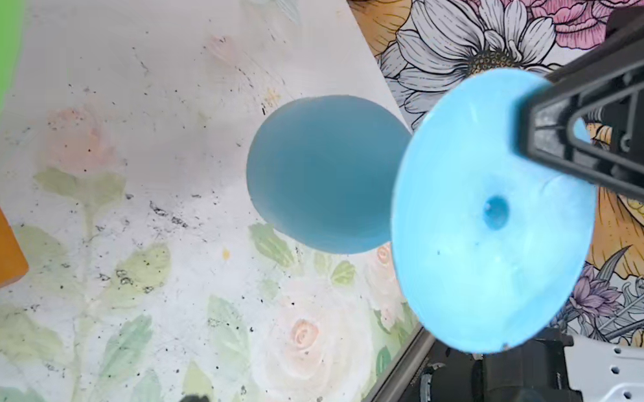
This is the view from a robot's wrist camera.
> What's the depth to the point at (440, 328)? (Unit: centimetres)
I'd estimate 11.8 centimetres.
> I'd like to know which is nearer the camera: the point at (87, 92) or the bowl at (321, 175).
The bowl at (321, 175), I think.
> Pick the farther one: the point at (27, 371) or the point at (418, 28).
The point at (418, 28) lies farther out.
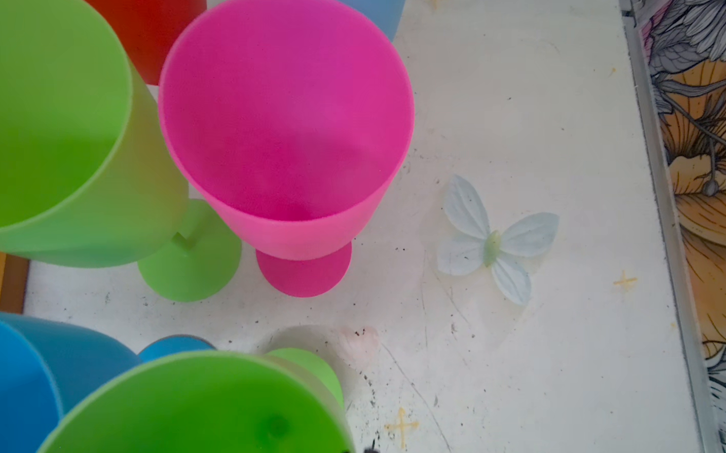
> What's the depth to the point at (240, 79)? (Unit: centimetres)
I'd estimate 14.7 centimetres.
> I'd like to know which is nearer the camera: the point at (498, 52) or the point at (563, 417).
The point at (563, 417), I think.
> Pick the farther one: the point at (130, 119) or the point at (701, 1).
The point at (701, 1) lies farther out.
